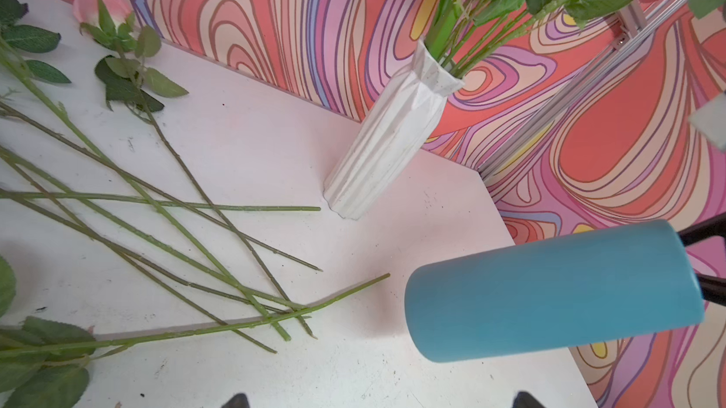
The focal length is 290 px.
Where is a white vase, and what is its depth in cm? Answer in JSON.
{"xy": [399, 123], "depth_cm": 34.8}
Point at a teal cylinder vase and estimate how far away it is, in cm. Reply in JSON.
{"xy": [603, 285], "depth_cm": 20.9}
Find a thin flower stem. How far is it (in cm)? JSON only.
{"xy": [52, 348], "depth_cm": 20.3}
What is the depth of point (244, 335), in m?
0.293
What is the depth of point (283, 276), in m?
0.352
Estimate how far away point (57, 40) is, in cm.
30.1
